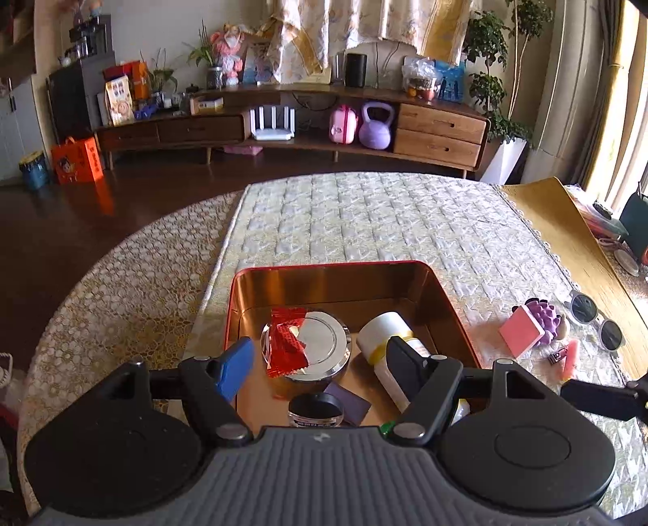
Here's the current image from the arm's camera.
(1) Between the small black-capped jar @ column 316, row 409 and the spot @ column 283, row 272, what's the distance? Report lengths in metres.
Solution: approx. 0.126 m
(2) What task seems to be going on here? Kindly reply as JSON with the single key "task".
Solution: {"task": "sorting small household items into or out of a tray on a table"}
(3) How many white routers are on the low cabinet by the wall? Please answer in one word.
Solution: One
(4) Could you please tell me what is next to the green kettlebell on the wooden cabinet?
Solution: The kettlebell is purple; a pink item.
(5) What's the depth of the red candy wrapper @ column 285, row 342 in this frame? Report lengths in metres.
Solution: approx. 0.222 m
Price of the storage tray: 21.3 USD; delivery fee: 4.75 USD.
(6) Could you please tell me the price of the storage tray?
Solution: The storage tray costs 21.3 USD.
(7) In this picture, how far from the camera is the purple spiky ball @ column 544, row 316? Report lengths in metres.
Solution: approx. 0.256 m
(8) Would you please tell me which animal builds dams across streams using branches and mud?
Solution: The beaver.
